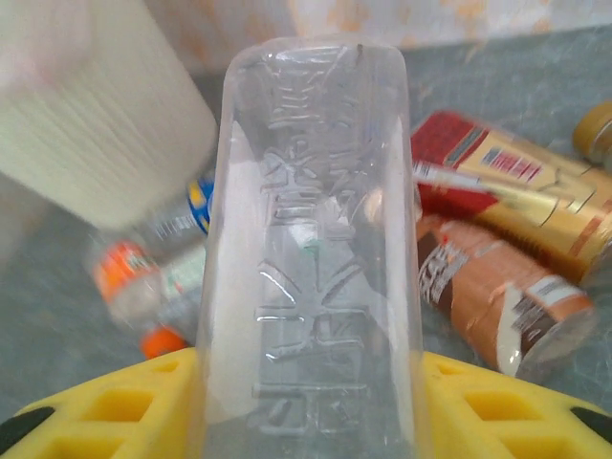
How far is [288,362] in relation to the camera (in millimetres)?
78

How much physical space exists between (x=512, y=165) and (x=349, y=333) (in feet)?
0.634

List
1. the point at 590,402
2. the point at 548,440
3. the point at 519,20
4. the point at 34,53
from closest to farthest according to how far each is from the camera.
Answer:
the point at 548,440
the point at 590,402
the point at 34,53
the point at 519,20

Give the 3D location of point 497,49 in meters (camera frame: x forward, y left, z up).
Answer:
(0.383, -0.194, 0.183)

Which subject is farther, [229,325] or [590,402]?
[590,402]

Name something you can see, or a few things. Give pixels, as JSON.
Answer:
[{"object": "clear bottle", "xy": [316, 240]}]

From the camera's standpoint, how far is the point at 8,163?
1.176 ft

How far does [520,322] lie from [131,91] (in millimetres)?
371

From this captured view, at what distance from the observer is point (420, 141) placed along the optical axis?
263 millimetres

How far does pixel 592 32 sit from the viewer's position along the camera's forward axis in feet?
1.137

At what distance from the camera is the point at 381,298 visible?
0.081 meters

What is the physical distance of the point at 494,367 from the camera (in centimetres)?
18.1

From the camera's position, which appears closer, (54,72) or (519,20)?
(54,72)

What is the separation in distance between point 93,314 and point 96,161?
0.518 feet

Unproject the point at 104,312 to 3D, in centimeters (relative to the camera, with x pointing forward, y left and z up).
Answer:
(38.2, 21.1, -8.8)

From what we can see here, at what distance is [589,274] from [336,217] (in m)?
0.188

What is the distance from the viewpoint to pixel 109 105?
0.346 meters

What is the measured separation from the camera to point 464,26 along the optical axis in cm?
41.2
